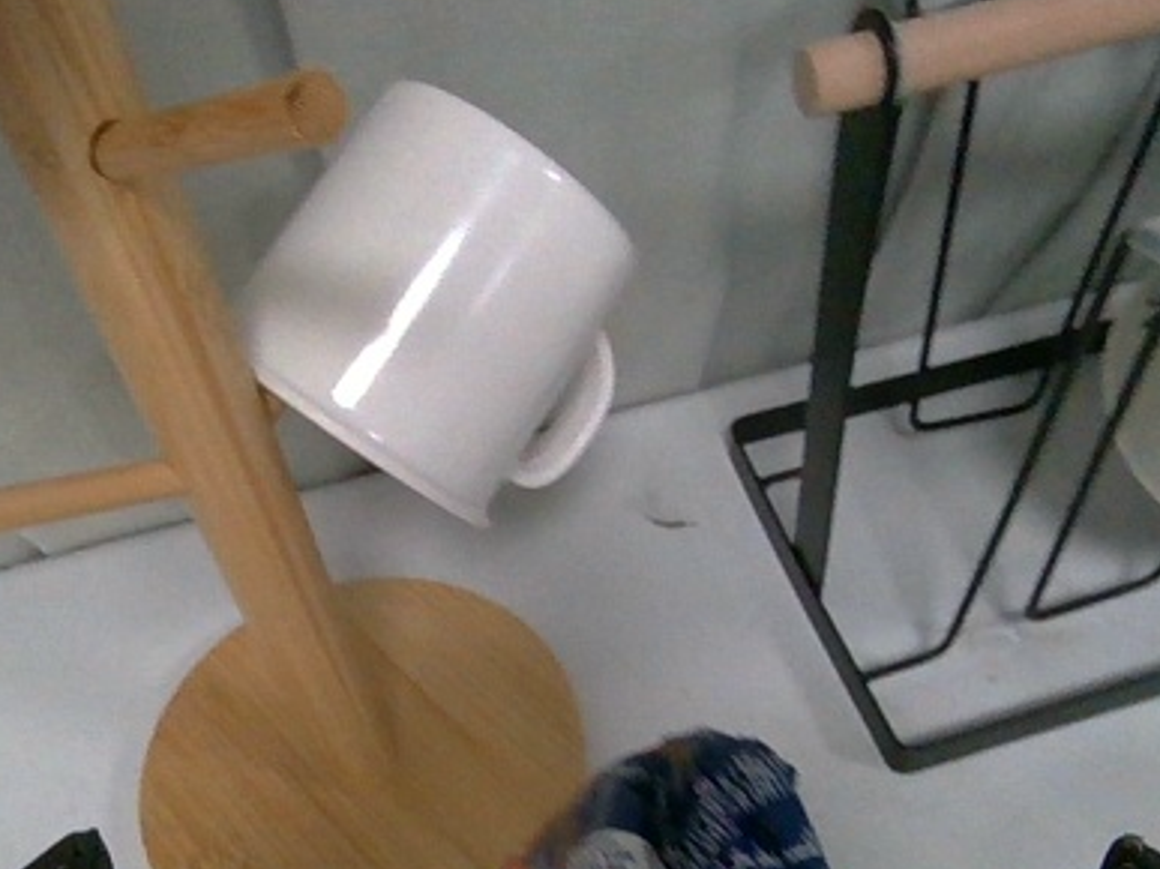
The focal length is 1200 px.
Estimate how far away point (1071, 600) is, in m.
0.338
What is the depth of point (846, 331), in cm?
27.3
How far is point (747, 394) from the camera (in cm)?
41.2
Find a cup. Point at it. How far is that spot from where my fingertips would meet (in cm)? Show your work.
Where the fingertips would meet: pixel (575, 846), depth ~ 10.2 cm
Cup: pixel (427, 304), depth ~ 22.4 cm
Forward = object depth - fingertip depth = 22.4 - 10.2 = 12.2 cm
Right of the fingertips ~ -1.7 cm
Down from the fingertips ~ -7.6 cm
Distance = sqrt(forward**2 + right**2 + down**2) = sqrt(12.2**2 + (-1.7)**2 + (-7.6)**2) = 14.5 cm
